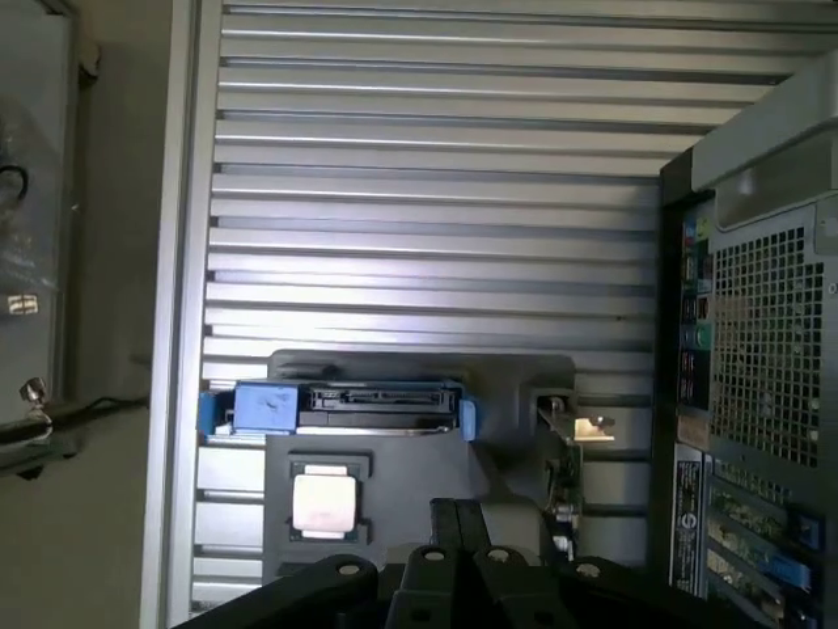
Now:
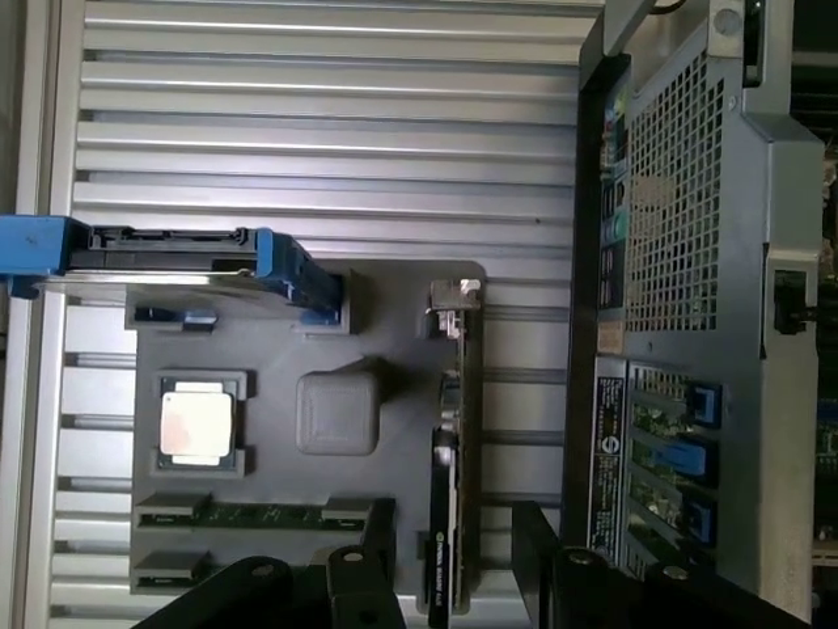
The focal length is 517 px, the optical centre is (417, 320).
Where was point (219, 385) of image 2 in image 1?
[344, 468]
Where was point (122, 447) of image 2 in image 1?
[252, 519]
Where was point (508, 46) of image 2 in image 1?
[592, 160]
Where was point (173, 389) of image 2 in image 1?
[303, 472]
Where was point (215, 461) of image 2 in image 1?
[340, 535]
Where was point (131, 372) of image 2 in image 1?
[259, 452]
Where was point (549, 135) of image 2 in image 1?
[627, 240]
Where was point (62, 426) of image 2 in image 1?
[196, 500]
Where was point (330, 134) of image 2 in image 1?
[434, 239]
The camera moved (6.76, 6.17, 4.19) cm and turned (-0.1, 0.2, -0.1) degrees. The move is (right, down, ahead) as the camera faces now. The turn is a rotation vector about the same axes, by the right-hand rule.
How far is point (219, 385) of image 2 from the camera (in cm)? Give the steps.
Match in image 1: (344, 468)
Lens distortion: small
Corrected for the turn = (344, 468) rotated by (0.1, -0.2, 0.1) degrees = (342, 467)
Shift in x = 342 − 219 = 123 px
Pixels from centre = 342 − 417 = -75 px
Depth = (focal length × move right − pixels from centre × move ahead) ÷ shift = (517 × 6.76 − (-75) × 4.19) ÷ 123 = (3494.92 − (-314.25)) ÷ 123 = 3809.17 ÷ 123 = 31.0 cm
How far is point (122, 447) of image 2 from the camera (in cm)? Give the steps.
Match in image 1: (252, 519)
Lens distortion: small
Corrected for the turn = (252, 519) rotated by (0.1, -0.2, 0.1) degrees = (250, 518)
Shift in x = 250 − 122 = 128 px
Pixels from centre = 250 − 417 = -167 px
Depth = (focal length × move right − pixels from centre × move ahead) ÷ shift = (517 × 6.76 − (-167) × 4.19) ÷ 128 = (3494.92 − (-699.73)) ÷ 128 = 4194.65 ÷ 128 = 32.8 cm
